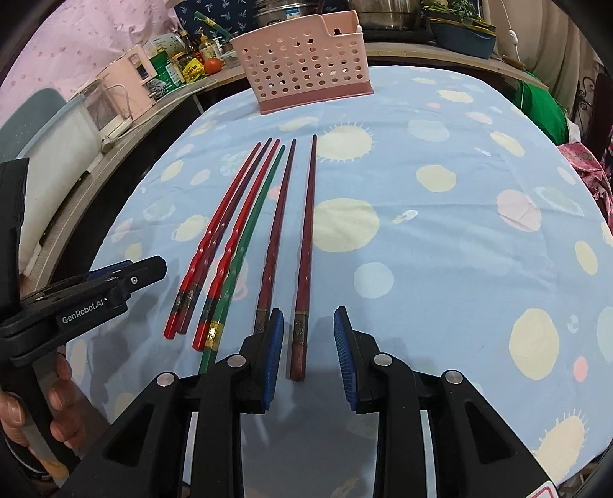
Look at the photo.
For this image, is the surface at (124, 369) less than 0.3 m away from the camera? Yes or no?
Yes
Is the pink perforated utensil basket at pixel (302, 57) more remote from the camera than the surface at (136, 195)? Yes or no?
No
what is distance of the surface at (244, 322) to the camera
Approximately 0.146 m
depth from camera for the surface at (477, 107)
Approximately 0.225 m
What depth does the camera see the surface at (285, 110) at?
Approximately 0.314 m
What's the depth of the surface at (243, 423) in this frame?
Approximately 0.110 m
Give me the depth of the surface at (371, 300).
Approximately 0.134 m
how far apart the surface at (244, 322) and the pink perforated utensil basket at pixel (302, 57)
Approximately 0.337 m
